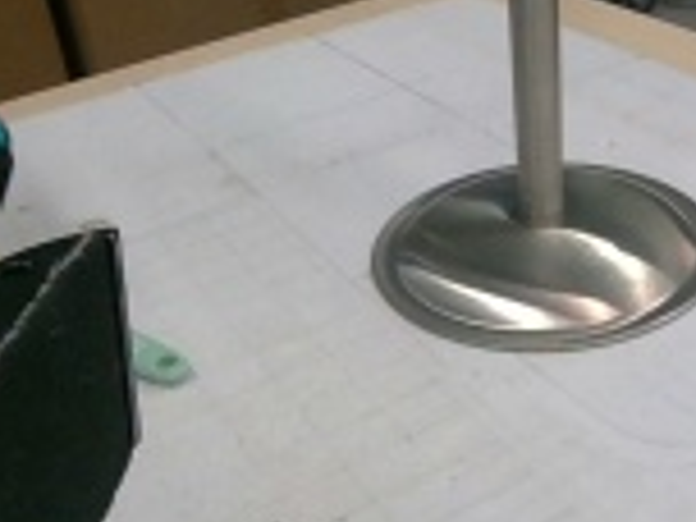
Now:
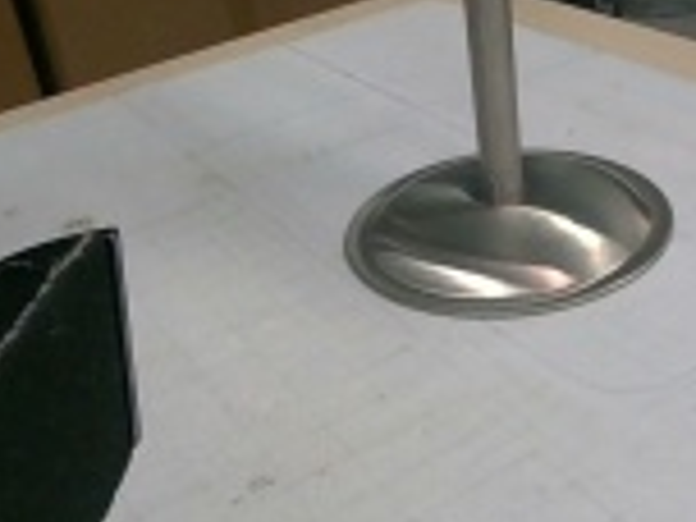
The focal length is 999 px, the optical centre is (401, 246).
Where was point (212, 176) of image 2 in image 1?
[234, 178]
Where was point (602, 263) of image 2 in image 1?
[646, 296]
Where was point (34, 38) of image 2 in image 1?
[61, 16]
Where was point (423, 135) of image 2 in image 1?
[458, 142]
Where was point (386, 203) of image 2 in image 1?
[416, 218]
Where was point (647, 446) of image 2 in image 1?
[695, 510]
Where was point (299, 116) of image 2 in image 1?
[327, 116]
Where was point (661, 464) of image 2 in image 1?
out of view
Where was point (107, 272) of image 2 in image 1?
on the gripper
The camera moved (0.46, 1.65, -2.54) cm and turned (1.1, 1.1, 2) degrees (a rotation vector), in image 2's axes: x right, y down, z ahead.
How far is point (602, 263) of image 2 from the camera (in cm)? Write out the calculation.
Match in image 1: (646, 296)
Lens distortion: small
Corrected for the turn = (646, 296) rotated by (-1.1, -1.1, -2) degrees = (628, 307)
Disparity in y = 307 − 263 = 44 px
Pixels from centre = 307 − 246 = 61 px
Depth = (focal length × move down − pixels from centre × move ahead) / disparity = (999 × 1.65 − 61 × (-2.54)) / 44 = (1648.35 − (-154.94)) / 44 = 1803.29 / 44 = 41.0 cm
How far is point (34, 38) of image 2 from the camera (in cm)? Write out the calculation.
Match in image 1: (61, 16)
Lens distortion: small
Corrected for the turn = (61, 16) rotated by (-1.1, -1.1, -2) degrees = (33, 47)
Disparity in y = 47 − 38 = 9 px, too small to triangulate
Depth ≈ 209.8 cm
